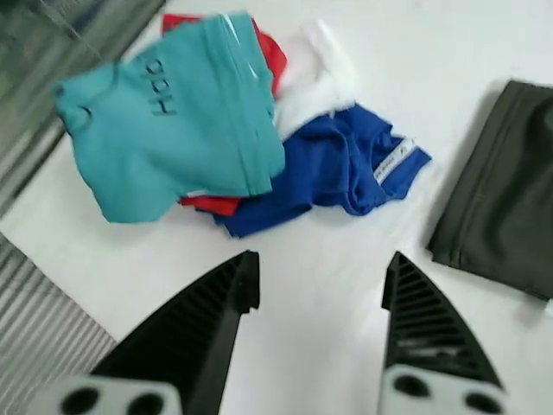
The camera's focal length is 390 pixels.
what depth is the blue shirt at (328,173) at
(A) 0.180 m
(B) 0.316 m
B
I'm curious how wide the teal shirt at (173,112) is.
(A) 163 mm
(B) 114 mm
A
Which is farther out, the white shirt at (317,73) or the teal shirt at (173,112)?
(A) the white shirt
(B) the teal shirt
A
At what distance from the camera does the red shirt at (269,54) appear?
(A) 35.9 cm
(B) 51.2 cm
A
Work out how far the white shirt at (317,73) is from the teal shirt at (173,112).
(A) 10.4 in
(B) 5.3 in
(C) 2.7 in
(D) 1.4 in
B
